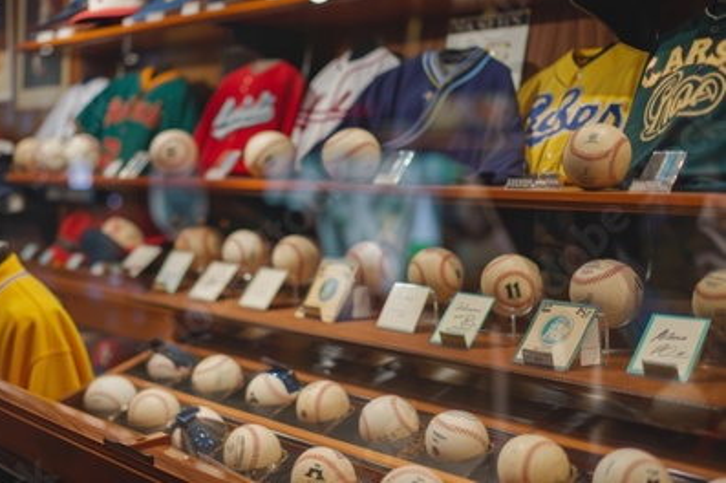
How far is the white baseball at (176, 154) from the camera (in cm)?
277.0
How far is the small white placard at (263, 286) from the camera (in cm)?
239.3
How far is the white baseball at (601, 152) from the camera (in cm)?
172.6
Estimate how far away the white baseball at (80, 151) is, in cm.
308.8
